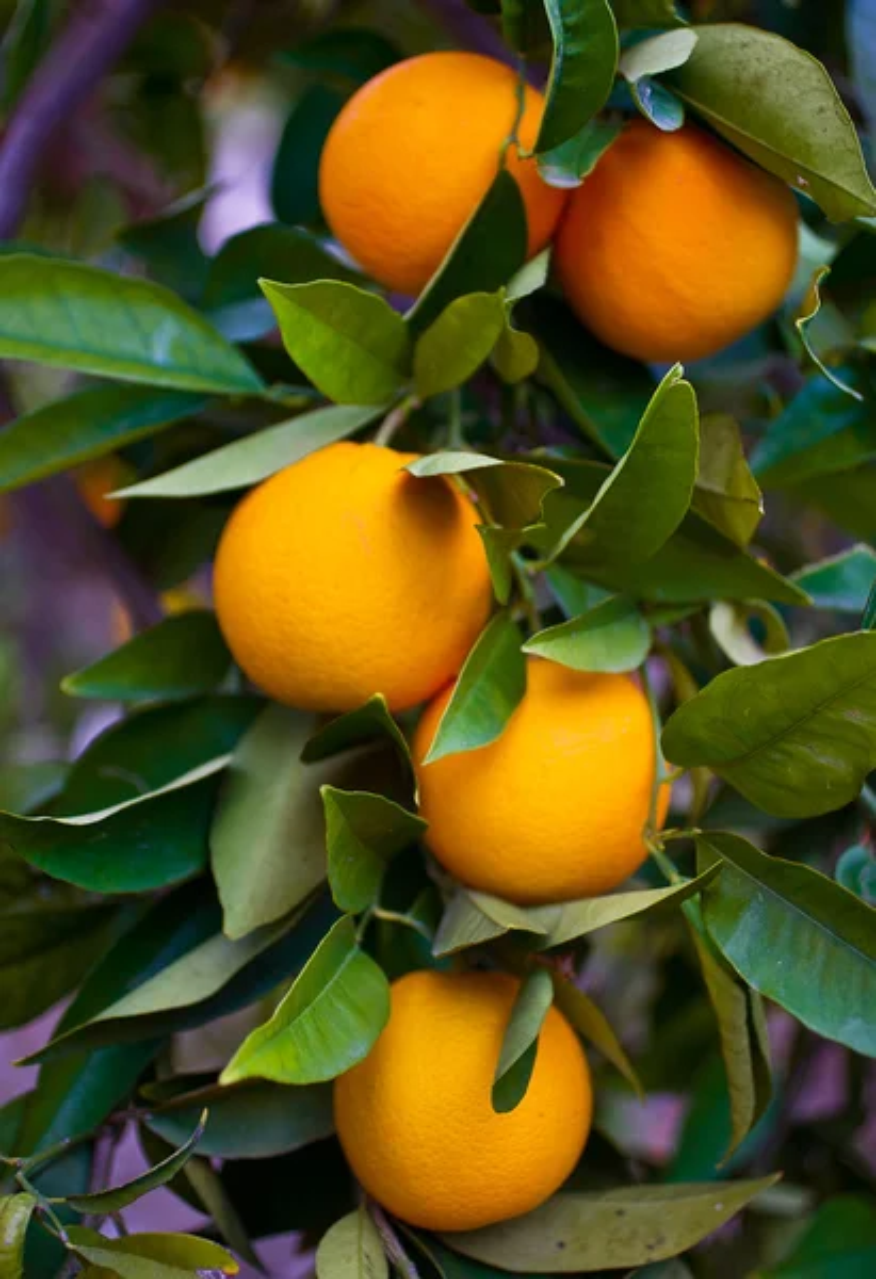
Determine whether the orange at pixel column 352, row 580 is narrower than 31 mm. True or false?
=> false
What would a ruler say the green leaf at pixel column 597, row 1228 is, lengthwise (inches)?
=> around 3.6 in
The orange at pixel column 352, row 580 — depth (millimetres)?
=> around 538 mm
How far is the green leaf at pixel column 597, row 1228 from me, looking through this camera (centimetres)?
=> around 57.9 cm
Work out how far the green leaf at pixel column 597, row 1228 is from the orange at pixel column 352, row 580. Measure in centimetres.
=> around 19.8 cm
